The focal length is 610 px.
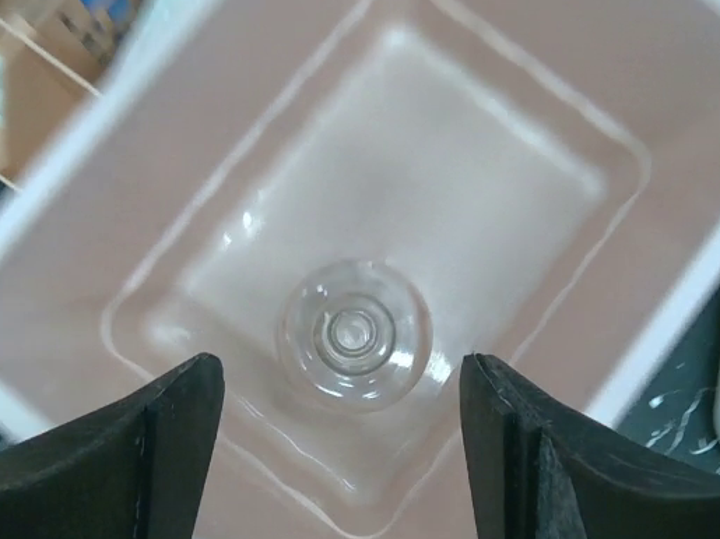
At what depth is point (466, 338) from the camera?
1.142 ft

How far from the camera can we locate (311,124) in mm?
359

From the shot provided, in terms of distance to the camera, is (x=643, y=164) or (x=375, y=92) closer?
(x=643, y=164)

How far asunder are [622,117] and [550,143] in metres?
0.052

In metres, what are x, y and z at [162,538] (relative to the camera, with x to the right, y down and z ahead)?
(-0.034, 0.047, 0.103)

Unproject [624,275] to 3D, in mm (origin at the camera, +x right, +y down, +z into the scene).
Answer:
(117, 3, 265)

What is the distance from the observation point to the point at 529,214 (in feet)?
1.173

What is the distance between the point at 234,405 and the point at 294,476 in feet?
0.172

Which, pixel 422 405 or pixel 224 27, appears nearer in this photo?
pixel 224 27

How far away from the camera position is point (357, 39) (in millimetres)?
348

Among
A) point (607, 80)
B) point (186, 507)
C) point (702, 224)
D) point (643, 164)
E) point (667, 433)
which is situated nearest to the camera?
point (186, 507)

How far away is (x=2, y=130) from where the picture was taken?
0.306 meters

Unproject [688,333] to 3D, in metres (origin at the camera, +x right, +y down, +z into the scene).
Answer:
(0.196, 0.038, 0.354)

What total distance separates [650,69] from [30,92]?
0.296 meters

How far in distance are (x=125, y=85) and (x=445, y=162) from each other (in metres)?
0.196

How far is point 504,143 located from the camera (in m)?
0.363

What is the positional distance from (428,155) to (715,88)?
0.152 metres

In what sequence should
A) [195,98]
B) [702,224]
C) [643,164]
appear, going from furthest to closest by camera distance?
[643,164] → [195,98] → [702,224]

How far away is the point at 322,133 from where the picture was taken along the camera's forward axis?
1.185ft

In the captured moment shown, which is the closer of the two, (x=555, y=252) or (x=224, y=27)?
(x=224, y=27)

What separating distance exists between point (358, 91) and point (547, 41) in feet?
0.368

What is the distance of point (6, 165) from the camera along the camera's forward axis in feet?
1.052

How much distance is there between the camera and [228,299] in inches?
13.73
